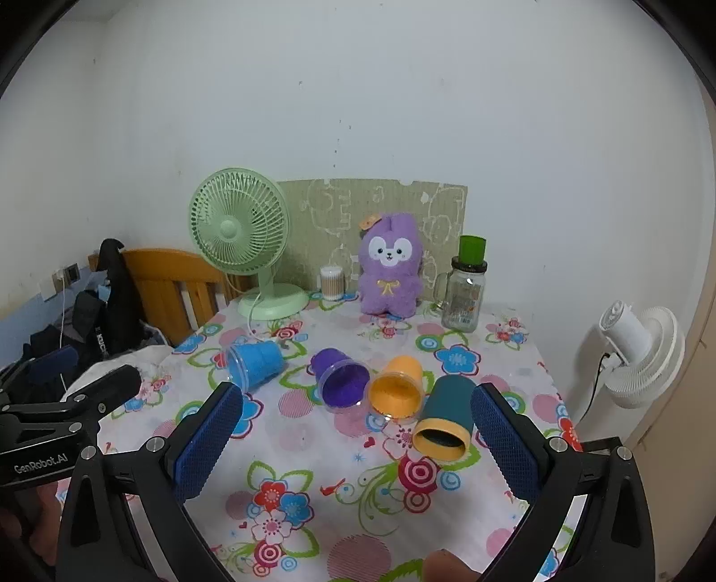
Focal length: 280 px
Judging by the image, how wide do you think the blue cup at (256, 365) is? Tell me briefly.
Edge to edge, the blue cup at (256, 365) spans 6.6 cm.
